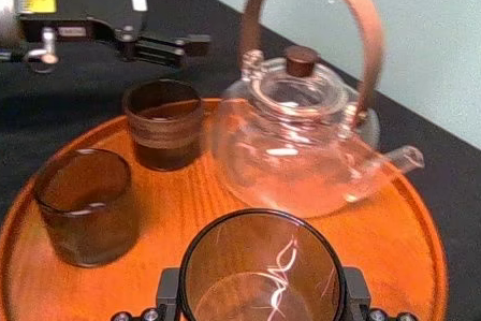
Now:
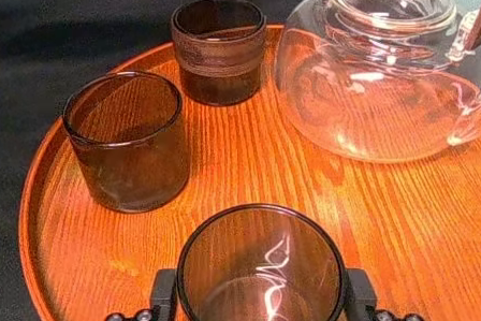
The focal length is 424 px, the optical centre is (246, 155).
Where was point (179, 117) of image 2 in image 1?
[130, 187]
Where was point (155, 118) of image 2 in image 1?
[110, 187]
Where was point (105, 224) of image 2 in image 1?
[67, 278]
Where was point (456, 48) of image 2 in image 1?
[345, 129]
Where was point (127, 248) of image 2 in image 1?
[86, 297]
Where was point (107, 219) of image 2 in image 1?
[68, 273]
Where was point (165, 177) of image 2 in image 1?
[119, 236]
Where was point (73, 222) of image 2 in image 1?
[39, 277]
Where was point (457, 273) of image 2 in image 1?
hidden
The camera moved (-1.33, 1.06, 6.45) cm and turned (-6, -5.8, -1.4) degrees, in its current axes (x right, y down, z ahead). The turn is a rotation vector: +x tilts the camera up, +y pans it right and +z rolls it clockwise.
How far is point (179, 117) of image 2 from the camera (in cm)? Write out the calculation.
In image 1: (130, 187)
Lens distortion: small
With the camera's turn undone = (130, 187) rotated by (6, 5.8, 1.4) degrees = (175, 140)
Shift in y = 140 - 117 = 23 px
Pixels from centre = 140 - 155 = -15 px
Depth = (focal length * move down - pixels from centre * move ahead) / shift = (424 * 1.06 - (-15) * 6.45) / 23 = (449.44 - (-96.75)) / 23 = 546.19 / 23 = 23.7 cm
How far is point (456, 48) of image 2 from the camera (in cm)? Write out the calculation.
In image 1: (345, 129)
Lens distortion: small
With the camera's turn undone = (345, 129) rotated by (6, 5.8, 1.4) degrees = (394, 86)
Shift in x = 394 - 456 = -62 px
Pixels from centre = 394 - 246 = 148 px
Depth = (focal length * move right - pixels from centre * move ahead) / shift = (424 * (-1.33) - 148 * 6.45) / (-62) = (-563.92 - 954.6) / (-62) = -1518.52 / (-62) = 24.5 cm
